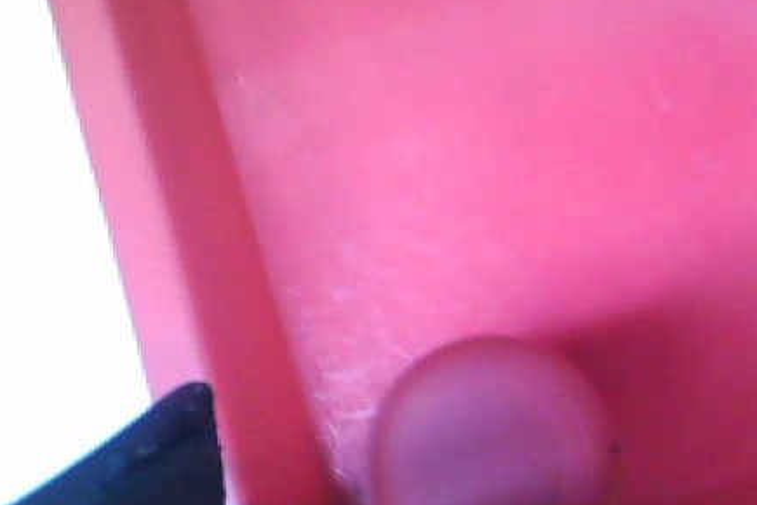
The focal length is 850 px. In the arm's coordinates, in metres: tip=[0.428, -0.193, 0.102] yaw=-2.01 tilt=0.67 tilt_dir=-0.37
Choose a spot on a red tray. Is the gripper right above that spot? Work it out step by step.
Red tray: at (677, 98)
Where the gripper would land: (535, 452)
Error right in the image ≈ 0.036 m
Error up in the image ≈ 0.088 m
Image right, in the arm's axes = (cos(yaw), sin(yaw)) = (cos(-2.01), sin(-2.01)) = (-0.425, -0.905)
Image up, in the arm's axes = (-sin(yaw), cos(yaw)) = (0.905, -0.425)
Move = error right × image right + error up × image up = 0.036 × (-0.425, -0.905) + 0.088 × (0.905, -0.425) = (0.064, -0.070) m
Goal = tip + move = (0.428, -0.193) + (0.064, -0.070) = (0.492, -0.263) m
Length of the move = √(0.064² + (-0.070)²) = 0.095 m
Lined up (within 0.02 m)? 0.095 ≥ 0.02, so no
